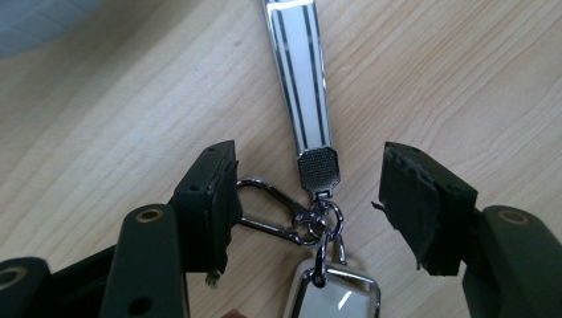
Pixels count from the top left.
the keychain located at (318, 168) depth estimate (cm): 11.6
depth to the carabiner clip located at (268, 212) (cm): 12.5
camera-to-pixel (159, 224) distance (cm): 6.5
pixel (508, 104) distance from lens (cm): 12.5
